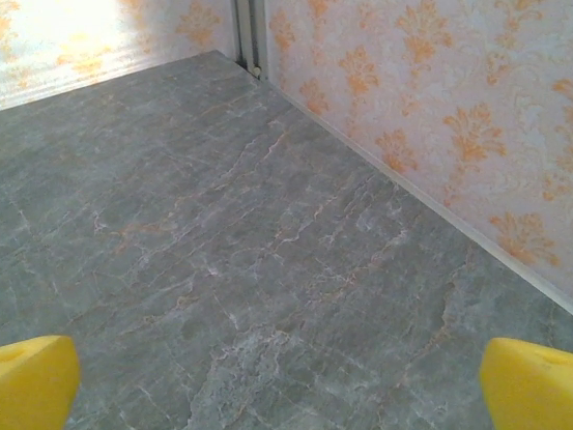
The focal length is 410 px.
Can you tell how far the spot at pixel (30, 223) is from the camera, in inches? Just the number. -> 12.3
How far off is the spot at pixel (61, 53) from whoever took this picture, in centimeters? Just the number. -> 43.9
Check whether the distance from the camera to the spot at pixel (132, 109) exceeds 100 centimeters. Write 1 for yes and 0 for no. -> 0
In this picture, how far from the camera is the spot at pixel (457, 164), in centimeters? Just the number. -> 35.4
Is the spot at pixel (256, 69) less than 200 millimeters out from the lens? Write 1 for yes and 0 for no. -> 0
